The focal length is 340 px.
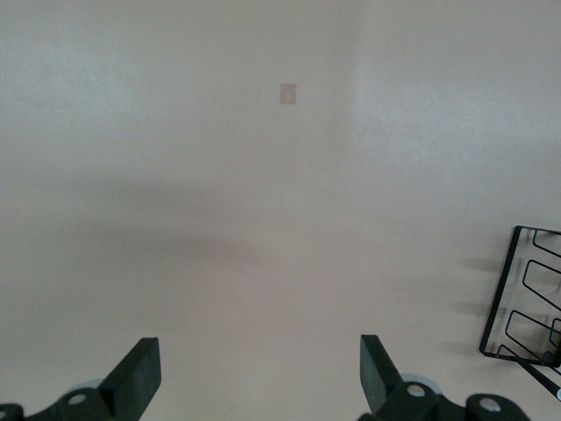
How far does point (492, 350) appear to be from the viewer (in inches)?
22.67

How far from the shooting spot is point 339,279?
0.56m

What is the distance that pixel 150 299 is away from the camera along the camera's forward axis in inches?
22.59

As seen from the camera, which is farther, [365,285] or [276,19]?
[365,285]

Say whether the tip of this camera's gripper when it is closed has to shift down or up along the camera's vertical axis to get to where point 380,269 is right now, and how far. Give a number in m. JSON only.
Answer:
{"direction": "down", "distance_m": 0.028}

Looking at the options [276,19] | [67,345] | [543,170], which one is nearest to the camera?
[276,19]

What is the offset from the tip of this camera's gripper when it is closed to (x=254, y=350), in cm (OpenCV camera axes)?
(-3.9, 17.3, 42.3)

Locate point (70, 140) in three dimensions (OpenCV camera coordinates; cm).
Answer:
(-33.3, -11.5, 52.7)

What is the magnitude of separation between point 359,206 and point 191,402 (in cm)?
45.9

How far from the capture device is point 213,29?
49.3cm

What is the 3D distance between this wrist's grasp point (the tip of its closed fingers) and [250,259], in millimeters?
395

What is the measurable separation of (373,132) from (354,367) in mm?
398

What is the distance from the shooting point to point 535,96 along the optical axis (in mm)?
500

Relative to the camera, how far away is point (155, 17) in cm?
49.2

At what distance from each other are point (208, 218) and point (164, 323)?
0.662 feet

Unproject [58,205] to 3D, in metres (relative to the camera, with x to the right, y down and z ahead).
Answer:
(-0.365, -0.014, 0.547)

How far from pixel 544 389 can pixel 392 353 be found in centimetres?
27.7

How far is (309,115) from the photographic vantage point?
1.681ft

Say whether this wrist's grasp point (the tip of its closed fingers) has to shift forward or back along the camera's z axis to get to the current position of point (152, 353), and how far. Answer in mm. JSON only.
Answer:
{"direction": "back", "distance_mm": 20}

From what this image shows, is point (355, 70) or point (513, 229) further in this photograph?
point (513, 229)

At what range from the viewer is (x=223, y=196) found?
0.54 meters

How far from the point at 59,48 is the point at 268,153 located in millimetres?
348

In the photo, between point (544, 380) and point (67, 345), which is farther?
point (67, 345)

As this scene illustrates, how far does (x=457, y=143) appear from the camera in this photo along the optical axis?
0.52 metres

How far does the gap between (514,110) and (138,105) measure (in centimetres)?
56.8

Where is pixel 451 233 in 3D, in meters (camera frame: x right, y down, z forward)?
(0.270, 0.031, 0.542)

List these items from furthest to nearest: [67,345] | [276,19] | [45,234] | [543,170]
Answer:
[67,345]
[45,234]
[543,170]
[276,19]
